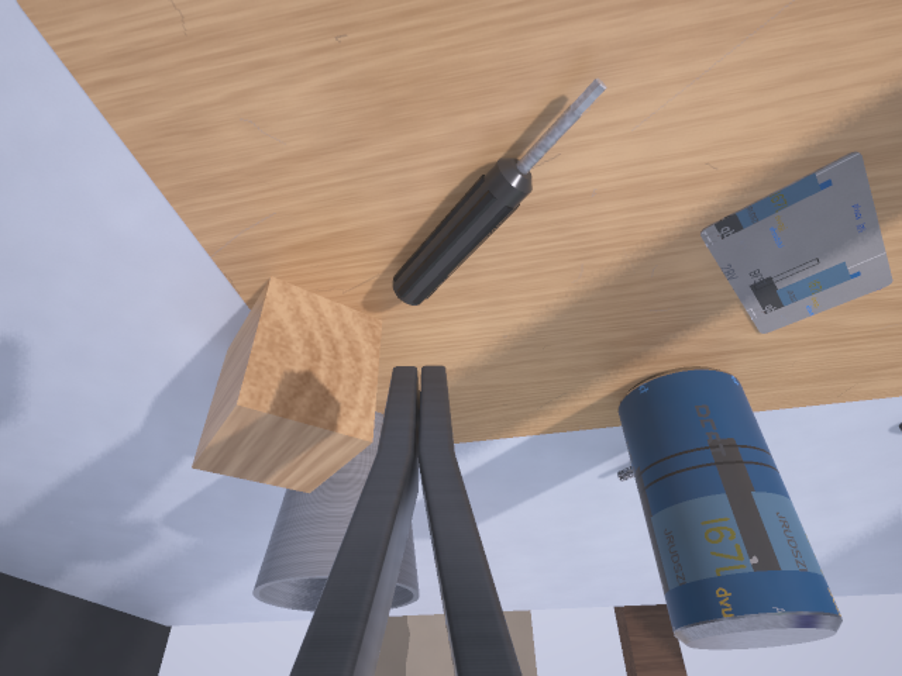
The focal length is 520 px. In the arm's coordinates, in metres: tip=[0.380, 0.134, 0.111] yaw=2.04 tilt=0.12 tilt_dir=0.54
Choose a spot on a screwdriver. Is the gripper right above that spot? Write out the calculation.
Screwdriver: at (481, 211)
Spot straight below the gripper: (424, 209)
Error right in the image ≈ 0.020 m
Error up in the image ≈ 0.010 m
Image right, in the arm's axes = (cos(yaw), sin(yaw)) = (cos(2.04), sin(2.04)) = (-0.452, 0.892)
Image up, in the arm's axes = (-sin(yaw), cos(yaw)) = (-0.892, -0.452)
Move = error right × image right + error up × image up = 0.020 × (-0.452, 0.892) + 0.010 × (-0.892, -0.452) = (-0.018, 0.013) m
Goal = tip + move = (0.380, 0.134) + (-0.018, 0.013) = (0.362, 0.147) m
Length of the move = √((-0.018)² + 0.013²) = 0.022 m
Lined up (within 0.02 m)? 0.022 ≥ 0.02, so no
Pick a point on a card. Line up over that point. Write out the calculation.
Card: at (804, 245)
Spot straight below the gripper: (424, 209)
Error right in the image ≈ 0.150 m
Error up in the image ≈ -0.022 m
Image right, in the arm's axes = (cos(yaw), sin(yaw)) = (cos(2.04), sin(2.04)) = (-0.452, 0.892)
Image up, in the arm's axes = (-sin(yaw), cos(yaw)) = (-0.892, -0.452)
Move = error right × image right + error up × image up = 0.150 × (-0.452, 0.892) + (-0.022) × (-0.892, -0.452) = (-0.048, 0.144) m
Goal = tip + move = (0.380, 0.134) + (-0.048, 0.144) = (0.332, 0.278) m
Length of the move = √((-0.048)² + 0.144²) = 0.152 m
Lined up before moving (within 0.02 m)? 0.152 ≥ 0.02, so no
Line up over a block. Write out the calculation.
Block: at (293, 392)
Spot straight below the gripper: (424, 209)
Error right in the image ≈ -0.050 m
Error up in the image ≈ -0.042 m
Image right, in the arm's axes = (cos(yaw), sin(yaw)) = (cos(2.04), sin(2.04)) = (-0.452, 0.892)
Image up, in the arm's axes = (-sin(yaw), cos(yaw)) = (-0.892, -0.452)
Move = error right × image right + error up × image up = -0.050 × (-0.452, 0.892) + (-0.042) × (-0.892, -0.452) = (0.060, -0.026) m
Goal = tip + move = (0.380, 0.134) + (0.060, -0.026) = (0.440, 0.108) m
Length of the move = √(0.060² + (-0.026)²) = 0.065 m
Lined up before moving (within 0.02 m)? 0.065 ≥ 0.02, so no
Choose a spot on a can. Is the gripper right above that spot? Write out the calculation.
Can: at (720, 517)
Spot straight below the gripper: (424, 209)
Error right in the image ≈ 0.122 m
Error up in the image ≈ -0.106 m
Image right, in the arm's axes = (cos(yaw), sin(yaw)) = (cos(2.04), sin(2.04)) = (-0.452, 0.892)
Image up, in the arm's axes = (-sin(yaw), cos(yaw)) = (-0.892, -0.452)
Move = error right × image right + error up × image up = 0.122 × (-0.452, 0.892) + (-0.106) × (-0.892, -0.452) = (0.039, 0.157) m
Goal = tip + move = (0.380, 0.134) + (0.039, 0.157) = (0.419, 0.291) m
Length of the move = √(0.039² + 0.157²) = 0.162 m
Lined up (within 0.02 m)? 0.162 ≥ 0.02, so no
